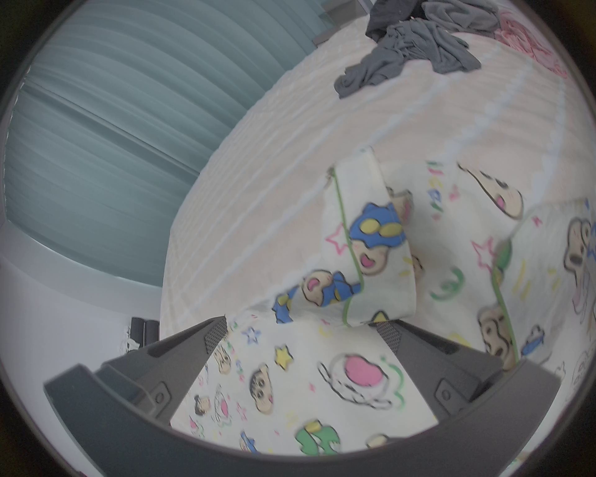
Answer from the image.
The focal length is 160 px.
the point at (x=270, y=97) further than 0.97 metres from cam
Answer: nope
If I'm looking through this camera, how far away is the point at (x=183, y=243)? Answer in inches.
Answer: 20.6 inches
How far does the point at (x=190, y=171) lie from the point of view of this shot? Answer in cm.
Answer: 102.2 centimetres
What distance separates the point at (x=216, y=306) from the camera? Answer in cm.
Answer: 23.6 centimetres
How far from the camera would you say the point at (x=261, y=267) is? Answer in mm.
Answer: 197 millimetres
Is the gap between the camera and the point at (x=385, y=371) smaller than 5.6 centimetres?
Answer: nope
